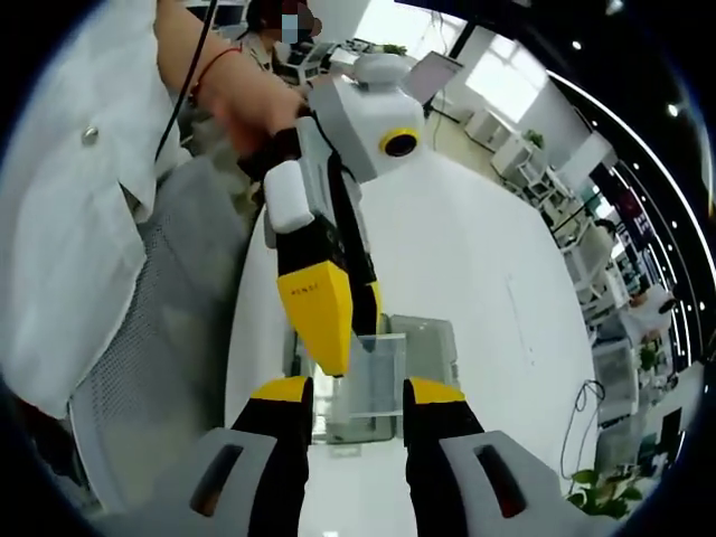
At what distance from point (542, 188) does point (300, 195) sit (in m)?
3.804

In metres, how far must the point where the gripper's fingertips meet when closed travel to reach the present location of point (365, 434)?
0.164

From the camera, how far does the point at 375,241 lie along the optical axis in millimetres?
412

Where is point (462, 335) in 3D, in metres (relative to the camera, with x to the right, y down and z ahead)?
(0.181, 0.107, 0.378)

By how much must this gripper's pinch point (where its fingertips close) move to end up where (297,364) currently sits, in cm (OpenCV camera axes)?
(-6.9, 3.3, 10.6)

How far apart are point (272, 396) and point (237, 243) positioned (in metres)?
0.280

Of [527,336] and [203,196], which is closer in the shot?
[203,196]

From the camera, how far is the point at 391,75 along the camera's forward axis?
0.107 metres

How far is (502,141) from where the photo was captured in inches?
133.99

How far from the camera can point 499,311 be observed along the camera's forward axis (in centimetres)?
44.3

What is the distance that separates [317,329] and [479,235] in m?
0.576

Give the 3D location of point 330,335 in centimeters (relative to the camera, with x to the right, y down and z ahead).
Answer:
(-1.2, 2.7, 10.1)

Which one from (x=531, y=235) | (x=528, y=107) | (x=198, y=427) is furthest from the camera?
(x=528, y=107)

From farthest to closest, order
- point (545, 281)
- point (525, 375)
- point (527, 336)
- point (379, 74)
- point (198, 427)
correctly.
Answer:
point (545, 281) → point (527, 336) → point (525, 375) → point (198, 427) → point (379, 74)

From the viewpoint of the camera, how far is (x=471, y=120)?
355.8 cm

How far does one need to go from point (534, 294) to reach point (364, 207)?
52.7 centimetres

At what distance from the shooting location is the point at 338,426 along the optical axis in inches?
9.54

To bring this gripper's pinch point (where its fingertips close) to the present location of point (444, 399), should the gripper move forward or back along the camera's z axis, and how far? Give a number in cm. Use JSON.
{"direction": "back", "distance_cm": 4.4}

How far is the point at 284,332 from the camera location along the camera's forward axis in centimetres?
28.4

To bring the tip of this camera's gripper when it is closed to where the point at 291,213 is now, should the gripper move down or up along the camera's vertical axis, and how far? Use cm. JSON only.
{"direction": "up", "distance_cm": 8.8}

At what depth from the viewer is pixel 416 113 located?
0.116 m

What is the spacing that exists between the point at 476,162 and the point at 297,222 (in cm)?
370.7

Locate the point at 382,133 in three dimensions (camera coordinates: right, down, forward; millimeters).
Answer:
(14, -84, 124)

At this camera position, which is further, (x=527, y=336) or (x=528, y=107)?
(x=528, y=107)

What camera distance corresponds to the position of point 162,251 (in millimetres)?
172

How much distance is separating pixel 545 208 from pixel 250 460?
13.267ft

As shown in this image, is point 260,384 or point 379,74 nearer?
point 379,74
